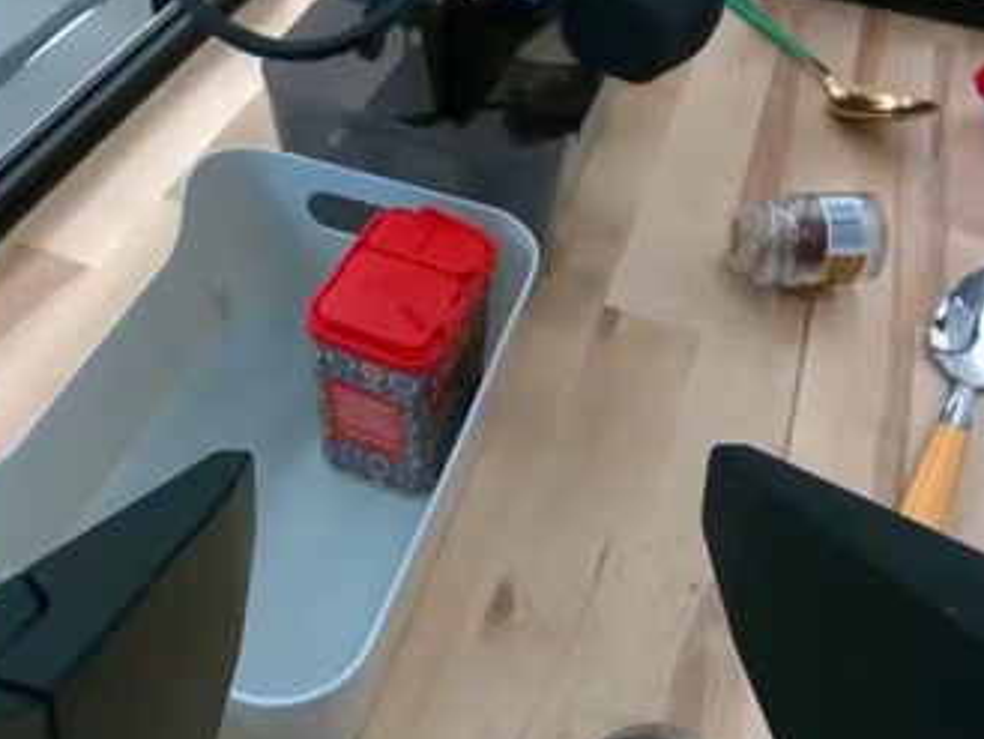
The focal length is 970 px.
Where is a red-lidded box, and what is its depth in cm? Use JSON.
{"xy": [399, 345], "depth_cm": 30.3}
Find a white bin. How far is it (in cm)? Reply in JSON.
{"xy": [333, 552], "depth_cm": 34.7}
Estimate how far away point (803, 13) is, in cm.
60.7
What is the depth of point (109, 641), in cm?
6.6
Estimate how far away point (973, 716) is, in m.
0.06
